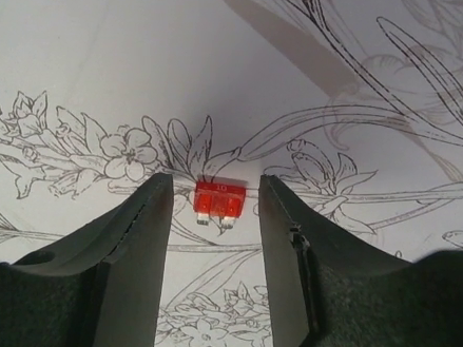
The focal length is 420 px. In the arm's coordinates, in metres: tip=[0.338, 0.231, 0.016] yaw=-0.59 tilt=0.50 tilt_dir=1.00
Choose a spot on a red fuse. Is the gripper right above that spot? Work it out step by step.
Red fuse: at (219, 198)
Spot straight below the gripper: (206, 175)
Error right in the image ≈ 0.005 m
Error up in the image ≈ -0.009 m
Image right, in the arm's axes = (cos(yaw), sin(yaw)) = (cos(-0.59), sin(-0.59)) = (0.831, -0.556)
Image up, in the arm's axes = (-sin(yaw), cos(yaw)) = (0.556, 0.831)
Move = error right · image right + error up · image up = 0.005 · (0.831, -0.556) + (-0.009) · (0.556, 0.831) = (-0.001, -0.010) m
New position = tip + move = (0.338, 0.231) + (-0.001, -0.010) = (0.337, 0.221) m
Distance to move = √((-0.001)² + (-0.010)²) = 0.010 m
Lined up (within 0.02 m)? 0.010 < 0.02, so yes
